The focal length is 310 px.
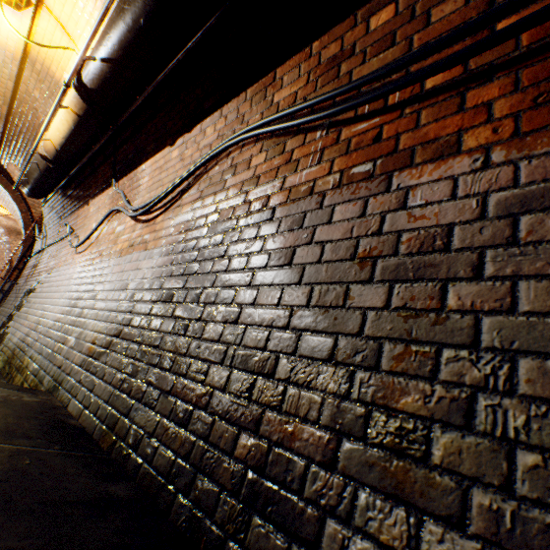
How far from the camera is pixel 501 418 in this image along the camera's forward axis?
658 mm

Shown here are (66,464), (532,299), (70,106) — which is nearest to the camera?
(532,299)

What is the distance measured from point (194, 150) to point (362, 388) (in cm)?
259

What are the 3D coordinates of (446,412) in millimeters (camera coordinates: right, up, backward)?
(400, -320, -729)

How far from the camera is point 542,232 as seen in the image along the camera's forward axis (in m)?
0.76

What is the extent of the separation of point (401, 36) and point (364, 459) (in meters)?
1.74

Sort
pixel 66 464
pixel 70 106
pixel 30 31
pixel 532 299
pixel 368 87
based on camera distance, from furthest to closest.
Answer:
pixel 30 31 > pixel 70 106 > pixel 368 87 > pixel 66 464 > pixel 532 299

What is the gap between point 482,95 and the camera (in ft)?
3.42

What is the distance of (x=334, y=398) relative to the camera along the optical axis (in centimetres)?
94

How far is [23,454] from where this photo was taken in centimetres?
131

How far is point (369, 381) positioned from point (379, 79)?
1.28 metres

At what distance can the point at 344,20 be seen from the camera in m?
1.73

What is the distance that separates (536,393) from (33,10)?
18.9ft

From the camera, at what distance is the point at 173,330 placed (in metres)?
1.78

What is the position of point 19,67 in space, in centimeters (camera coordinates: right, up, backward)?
(-382, 311, -476)

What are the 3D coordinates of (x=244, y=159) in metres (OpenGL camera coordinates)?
(-0.20, 0.78, -2.12)

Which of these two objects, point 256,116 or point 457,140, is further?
point 256,116

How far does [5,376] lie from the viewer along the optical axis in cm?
418

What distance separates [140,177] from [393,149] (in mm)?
3313

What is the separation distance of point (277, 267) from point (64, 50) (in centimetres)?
494

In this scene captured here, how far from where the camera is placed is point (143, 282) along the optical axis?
7.96ft

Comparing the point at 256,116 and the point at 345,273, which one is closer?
the point at 345,273

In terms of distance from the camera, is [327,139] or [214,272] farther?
[214,272]
